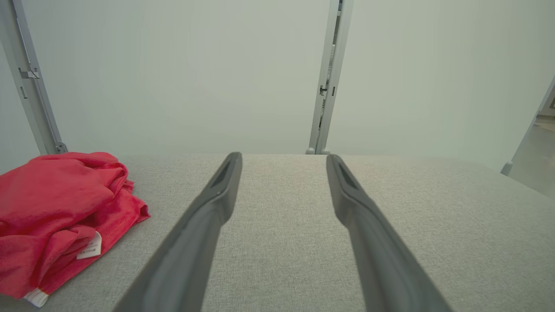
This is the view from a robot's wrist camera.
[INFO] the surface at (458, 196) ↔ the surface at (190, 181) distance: 0.52 metres
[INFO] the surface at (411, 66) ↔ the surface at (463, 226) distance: 0.67 metres
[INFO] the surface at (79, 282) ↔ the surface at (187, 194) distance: 0.17 metres
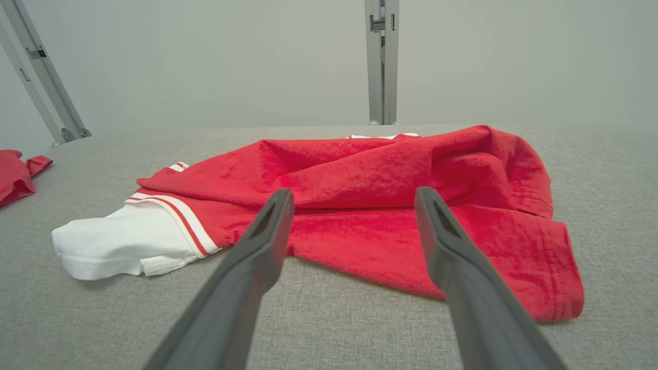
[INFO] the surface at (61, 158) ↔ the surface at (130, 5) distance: 0.53 metres
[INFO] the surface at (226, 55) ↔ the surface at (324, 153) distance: 0.67 metres
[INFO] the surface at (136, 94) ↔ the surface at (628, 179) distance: 1.14 metres
